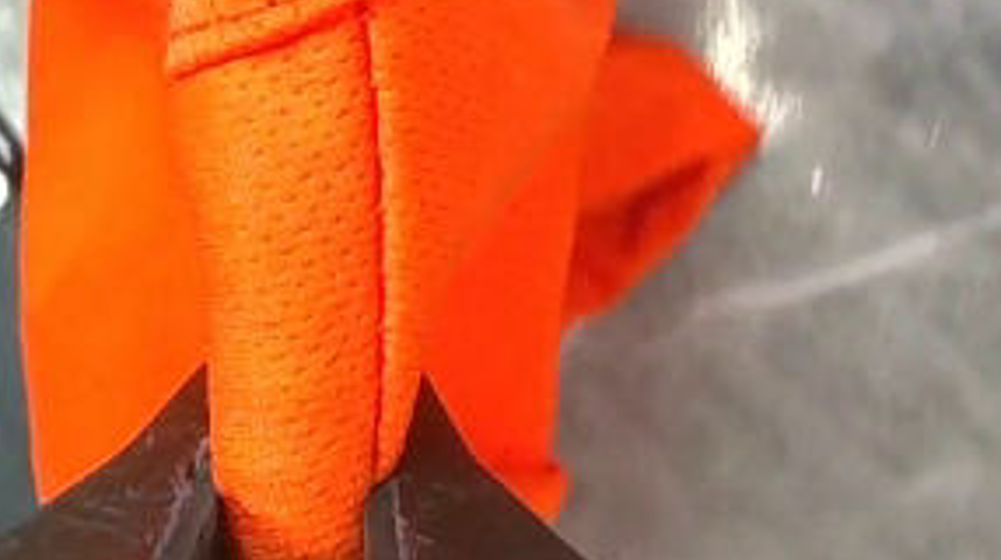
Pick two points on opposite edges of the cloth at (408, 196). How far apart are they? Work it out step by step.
Physical span ≈ 17.5 cm
Opposite edges: (27, 207), (716, 188)
Apparent span = √((716 − 27)² + (207 − 188)²) = 689 px
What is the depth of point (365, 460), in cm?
10.2
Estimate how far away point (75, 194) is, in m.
0.357
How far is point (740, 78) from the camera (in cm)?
33.1
